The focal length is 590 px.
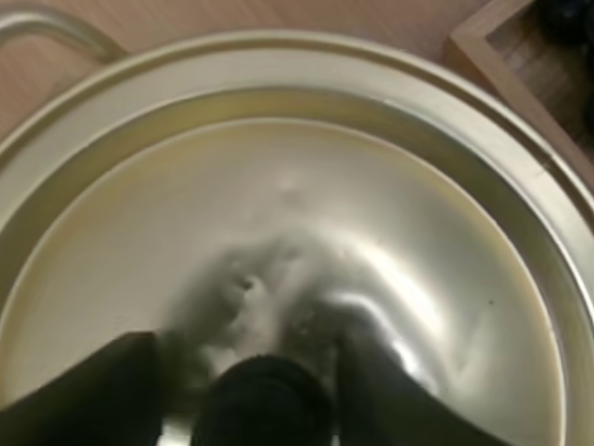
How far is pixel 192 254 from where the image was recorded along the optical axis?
0.134 metres

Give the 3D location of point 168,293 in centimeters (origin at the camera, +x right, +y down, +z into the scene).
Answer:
(-2.9, 1.6, 13.3)

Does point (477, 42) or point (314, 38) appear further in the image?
point (477, 42)

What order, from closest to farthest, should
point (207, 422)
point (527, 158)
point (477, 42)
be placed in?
1. point (207, 422)
2. point (527, 158)
3. point (477, 42)

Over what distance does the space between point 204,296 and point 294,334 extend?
22 mm

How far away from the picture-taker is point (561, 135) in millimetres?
177

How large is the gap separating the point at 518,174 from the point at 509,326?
0.034 meters

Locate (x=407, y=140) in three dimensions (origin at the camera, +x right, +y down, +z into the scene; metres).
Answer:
(0.025, -0.019, 0.132)

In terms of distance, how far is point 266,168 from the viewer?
0.134 meters

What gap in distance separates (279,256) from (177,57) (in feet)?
0.165

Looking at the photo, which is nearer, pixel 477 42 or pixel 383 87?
pixel 383 87

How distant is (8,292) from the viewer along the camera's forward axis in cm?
13.9

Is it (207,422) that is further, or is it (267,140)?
(267,140)

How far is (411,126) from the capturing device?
131 millimetres

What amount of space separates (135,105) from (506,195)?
8.6cm

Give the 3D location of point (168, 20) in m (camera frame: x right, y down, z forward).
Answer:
(-0.047, -0.075, 0.216)

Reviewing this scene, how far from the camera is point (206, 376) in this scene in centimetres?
12.8

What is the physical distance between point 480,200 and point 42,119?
10.1 cm

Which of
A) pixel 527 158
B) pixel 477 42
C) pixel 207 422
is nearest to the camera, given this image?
pixel 207 422

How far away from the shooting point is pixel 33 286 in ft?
0.457

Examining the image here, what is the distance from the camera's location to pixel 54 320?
13.8 cm

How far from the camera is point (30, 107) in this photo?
21.6 centimetres
